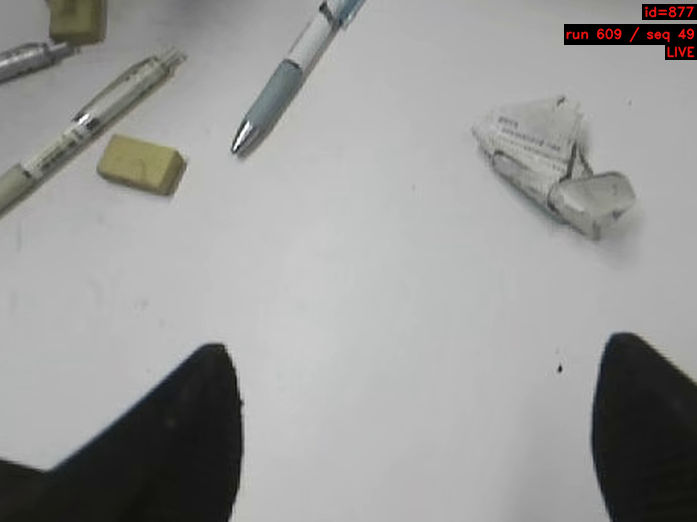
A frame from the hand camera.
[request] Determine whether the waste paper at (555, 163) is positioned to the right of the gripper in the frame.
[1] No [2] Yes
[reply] [2]
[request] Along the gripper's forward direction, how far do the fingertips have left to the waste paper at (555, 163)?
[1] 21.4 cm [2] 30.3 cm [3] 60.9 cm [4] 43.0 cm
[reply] [1]
